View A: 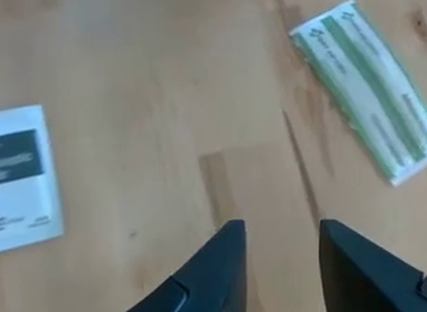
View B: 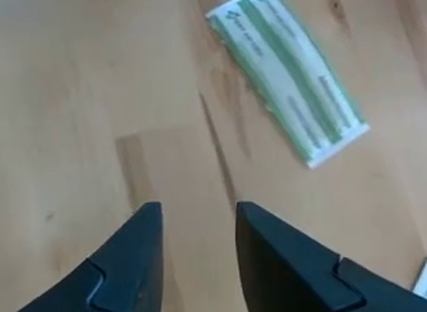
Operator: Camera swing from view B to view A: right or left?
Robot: Left
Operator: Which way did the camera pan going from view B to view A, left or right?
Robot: Left
